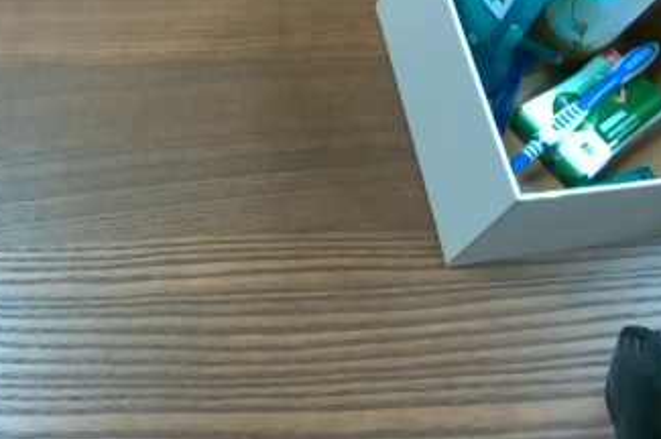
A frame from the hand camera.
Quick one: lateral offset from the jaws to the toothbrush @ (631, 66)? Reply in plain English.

Seen from the wrist camera, the toothbrush @ (631, 66) is offset from the fingertips by 20.6 cm to the right.

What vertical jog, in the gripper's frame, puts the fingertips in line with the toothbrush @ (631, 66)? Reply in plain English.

The up/down move of the end effector in its own frame that lines it up with the toothbrush @ (631, 66) is 7.2 cm down.

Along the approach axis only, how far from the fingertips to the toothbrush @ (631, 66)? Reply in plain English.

Only counting the approach direction, the toothbrush @ (631, 66) is forward of the fingertip plane by 30.8 cm.

